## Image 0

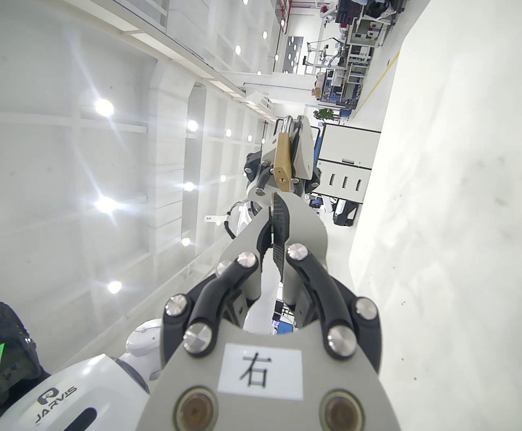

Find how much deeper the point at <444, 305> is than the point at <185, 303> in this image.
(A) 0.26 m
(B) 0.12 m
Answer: B
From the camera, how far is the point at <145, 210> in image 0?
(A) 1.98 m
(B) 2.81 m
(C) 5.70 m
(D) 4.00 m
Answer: D
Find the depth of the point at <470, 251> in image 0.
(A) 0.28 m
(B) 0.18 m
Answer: B
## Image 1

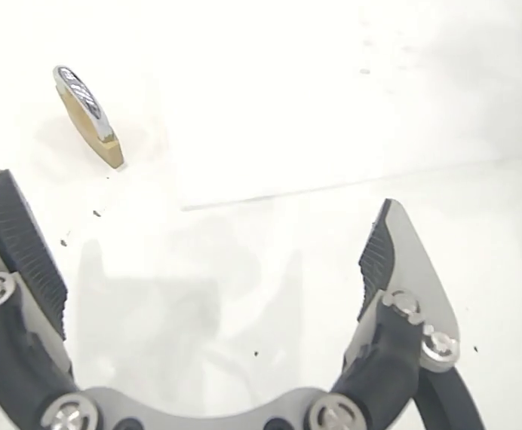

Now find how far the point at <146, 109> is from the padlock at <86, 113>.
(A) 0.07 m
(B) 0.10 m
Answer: A
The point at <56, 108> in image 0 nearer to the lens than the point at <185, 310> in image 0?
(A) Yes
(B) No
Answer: B
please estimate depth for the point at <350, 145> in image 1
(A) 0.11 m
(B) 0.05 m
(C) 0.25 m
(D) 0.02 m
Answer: C
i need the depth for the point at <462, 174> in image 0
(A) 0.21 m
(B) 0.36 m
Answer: A
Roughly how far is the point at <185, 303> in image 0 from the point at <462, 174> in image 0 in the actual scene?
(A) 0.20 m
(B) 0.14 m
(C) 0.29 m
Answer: C
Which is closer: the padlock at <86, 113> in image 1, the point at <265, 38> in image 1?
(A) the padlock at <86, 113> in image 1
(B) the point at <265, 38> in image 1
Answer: A
